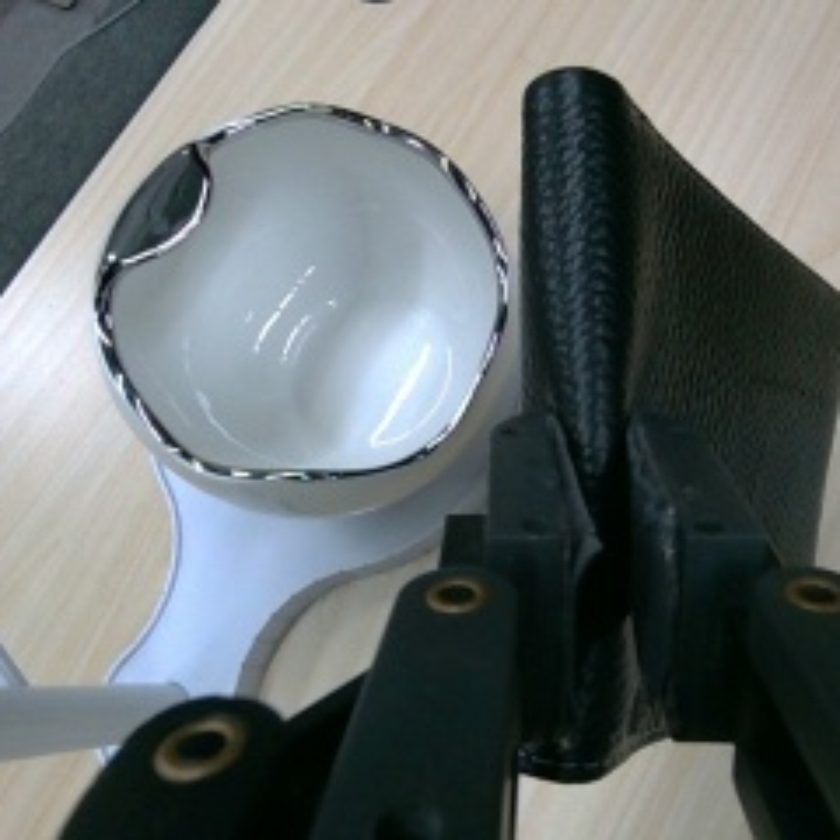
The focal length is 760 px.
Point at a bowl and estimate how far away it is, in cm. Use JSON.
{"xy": [302, 274], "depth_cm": 29.6}
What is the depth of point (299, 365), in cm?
31.0
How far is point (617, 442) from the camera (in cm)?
11.0
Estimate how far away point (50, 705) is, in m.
0.223
